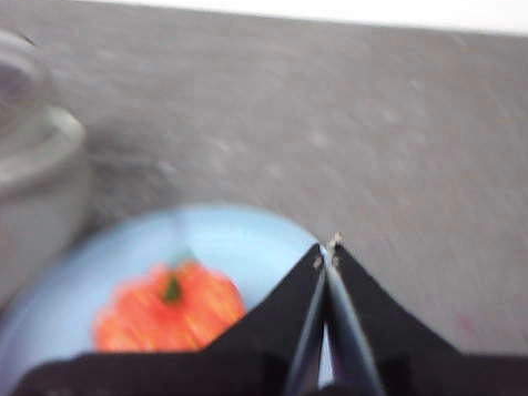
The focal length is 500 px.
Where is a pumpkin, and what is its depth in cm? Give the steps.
Pixel: (174, 310)
Endpoints: (109, 306), (242, 306)
Apparent span = 242 - 109 = 133 px
Real span ≈ 7.0 cm
Depth = focal length · real span / apparent span = 500 · 7.0 / 133 = 26.3 cm
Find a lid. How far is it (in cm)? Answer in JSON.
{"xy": [3, 69], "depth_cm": 37.2}
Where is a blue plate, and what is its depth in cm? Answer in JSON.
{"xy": [253, 244], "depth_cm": 36.2}
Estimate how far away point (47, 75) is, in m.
0.322
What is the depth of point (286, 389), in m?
0.073
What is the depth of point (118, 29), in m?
0.751
